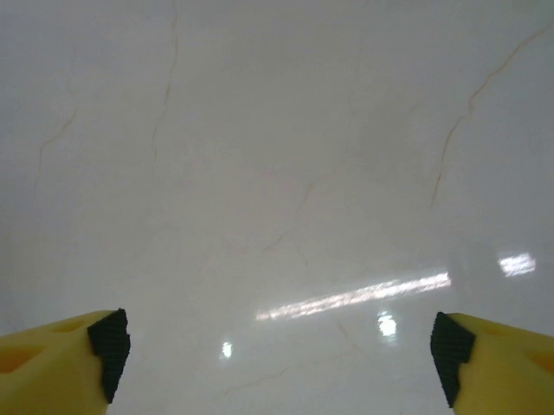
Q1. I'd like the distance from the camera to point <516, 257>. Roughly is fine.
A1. Point <516, 257> sits about 27 centimetres away.

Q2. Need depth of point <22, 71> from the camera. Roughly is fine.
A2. 37 centimetres from the camera.

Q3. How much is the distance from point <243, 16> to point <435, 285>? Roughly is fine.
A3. About 29 centimetres.

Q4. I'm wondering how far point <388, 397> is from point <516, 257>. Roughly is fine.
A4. I'd say 18 centimetres.

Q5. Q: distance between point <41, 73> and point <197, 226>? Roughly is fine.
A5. Close to 24 centimetres.

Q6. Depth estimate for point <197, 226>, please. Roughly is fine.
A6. About 35 centimetres from the camera.

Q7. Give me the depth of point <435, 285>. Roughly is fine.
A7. That's 29 centimetres.

